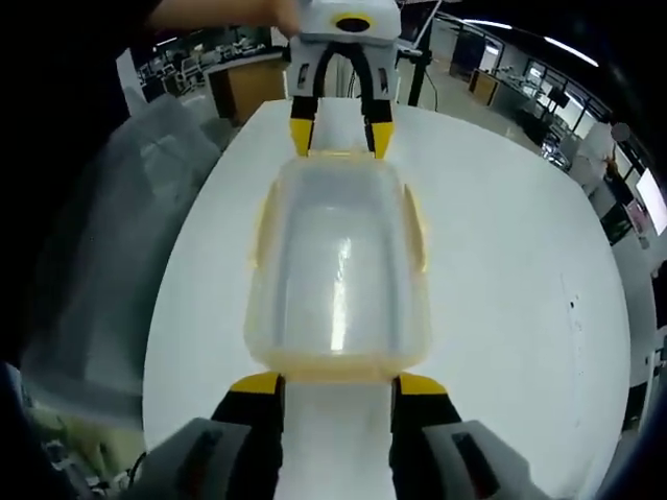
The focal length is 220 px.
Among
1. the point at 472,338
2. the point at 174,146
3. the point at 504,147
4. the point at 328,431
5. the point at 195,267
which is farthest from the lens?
the point at 504,147

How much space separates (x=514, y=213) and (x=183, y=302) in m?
0.48

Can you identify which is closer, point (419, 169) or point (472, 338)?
point (472, 338)

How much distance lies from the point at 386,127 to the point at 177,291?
0.885 feet

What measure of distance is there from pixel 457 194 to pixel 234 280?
310 millimetres

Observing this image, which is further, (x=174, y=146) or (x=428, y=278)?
(x=174, y=146)

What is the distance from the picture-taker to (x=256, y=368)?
6.34 inches

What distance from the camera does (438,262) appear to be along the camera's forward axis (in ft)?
0.72

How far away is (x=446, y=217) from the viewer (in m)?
0.25

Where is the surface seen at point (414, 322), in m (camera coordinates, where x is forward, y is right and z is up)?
(0.184, 0.075, -0.065)

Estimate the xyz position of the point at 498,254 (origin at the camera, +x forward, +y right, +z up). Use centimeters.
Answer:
(22.8, 21.4, -0.1)

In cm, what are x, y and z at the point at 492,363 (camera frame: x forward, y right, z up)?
(16.0, 16.4, -11.3)

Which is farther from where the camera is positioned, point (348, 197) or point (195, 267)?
point (348, 197)

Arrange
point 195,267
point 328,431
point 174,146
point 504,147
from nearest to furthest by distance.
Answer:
point 328,431
point 195,267
point 174,146
point 504,147

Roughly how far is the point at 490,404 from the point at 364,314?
0.557 ft

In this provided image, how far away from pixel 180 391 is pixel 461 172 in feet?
1.58

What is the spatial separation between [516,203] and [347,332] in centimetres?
36.8

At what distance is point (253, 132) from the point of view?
14.10 inches

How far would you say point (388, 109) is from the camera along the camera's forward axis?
0.545 feet

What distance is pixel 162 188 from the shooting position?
0.23m

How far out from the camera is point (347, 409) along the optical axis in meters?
0.15

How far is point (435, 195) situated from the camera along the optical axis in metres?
0.27

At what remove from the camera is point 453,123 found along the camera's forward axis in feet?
1.38
